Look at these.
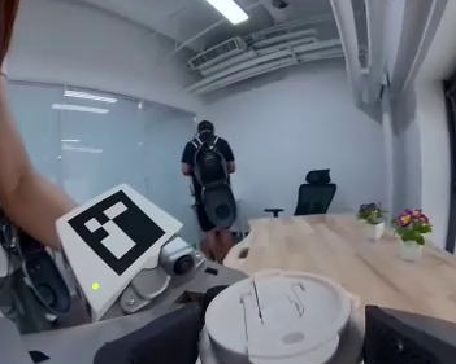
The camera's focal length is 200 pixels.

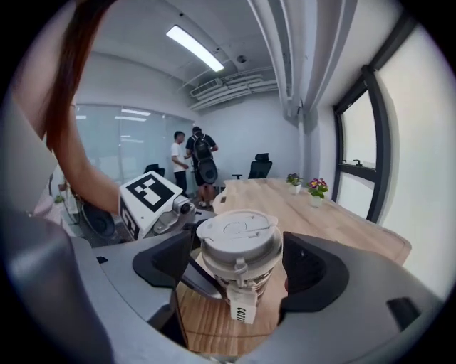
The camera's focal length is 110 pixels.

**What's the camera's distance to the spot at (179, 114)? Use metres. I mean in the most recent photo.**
Seen from the camera, the spot at (179, 114) lies at a depth of 2.86 m.

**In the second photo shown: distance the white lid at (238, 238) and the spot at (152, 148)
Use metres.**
The vector from the white lid at (238, 238) to the spot at (152, 148) has a length of 3.19 m.

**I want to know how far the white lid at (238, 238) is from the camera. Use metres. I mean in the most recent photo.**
The white lid at (238, 238) appears at a camera distance of 0.09 m.

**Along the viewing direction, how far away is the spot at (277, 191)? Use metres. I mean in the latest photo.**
The estimated depth of the spot at (277, 191) from the camera is 0.81 m.

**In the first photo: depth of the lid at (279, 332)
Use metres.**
Seen from the camera, the lid at (279, 332) lies at a depth of 0.05 m.

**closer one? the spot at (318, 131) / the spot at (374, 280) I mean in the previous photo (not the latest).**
Depth-wise, of the spot at (318, 131) and the spot at (374, 280), the nearer is the spot at (374, 280).

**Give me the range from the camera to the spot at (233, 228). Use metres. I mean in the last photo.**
The camera sees the spot at (233, 228) at a depth of 0.10 m.

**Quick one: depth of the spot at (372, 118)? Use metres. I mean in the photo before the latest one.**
Along the camera's viewing axis, the spot at (372, 118) is 2.30 m out.

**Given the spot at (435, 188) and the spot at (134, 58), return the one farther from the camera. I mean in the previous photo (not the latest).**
Looking at the spot at (435, 188) and the spot at (134, 58), the one further back is the spot at (134, 58).

